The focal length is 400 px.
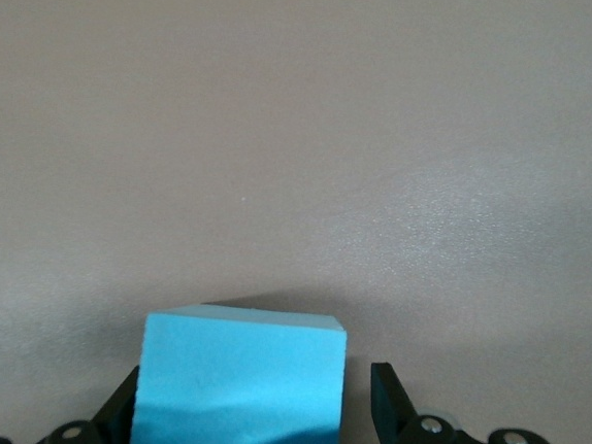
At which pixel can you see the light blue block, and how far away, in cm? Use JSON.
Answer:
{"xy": [237, 390], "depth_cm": 11.2}

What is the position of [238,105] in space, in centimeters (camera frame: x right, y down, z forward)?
(-2.8, -5.7, 19.5)

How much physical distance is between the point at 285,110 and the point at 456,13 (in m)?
0.099

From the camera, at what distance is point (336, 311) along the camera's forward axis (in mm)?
179

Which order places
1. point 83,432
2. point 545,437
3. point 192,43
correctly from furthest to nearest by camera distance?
point 192,43 > point 545,437 > point 83,432

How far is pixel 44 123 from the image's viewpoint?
195mm

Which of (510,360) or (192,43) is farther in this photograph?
(192,43)

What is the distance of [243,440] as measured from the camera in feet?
0.360

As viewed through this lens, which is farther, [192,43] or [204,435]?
[192,43]

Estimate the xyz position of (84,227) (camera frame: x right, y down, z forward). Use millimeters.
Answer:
(-100, 2, 187)

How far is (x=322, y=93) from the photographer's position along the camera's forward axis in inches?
7.67

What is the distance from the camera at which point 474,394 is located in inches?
6.80

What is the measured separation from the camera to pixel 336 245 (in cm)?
18.4

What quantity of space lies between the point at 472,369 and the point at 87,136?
0.210 metres

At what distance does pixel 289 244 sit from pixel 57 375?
0.121m

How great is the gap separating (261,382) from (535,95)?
0.602ft

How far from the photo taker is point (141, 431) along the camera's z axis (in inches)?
4.39

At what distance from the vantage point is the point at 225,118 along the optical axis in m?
0.194
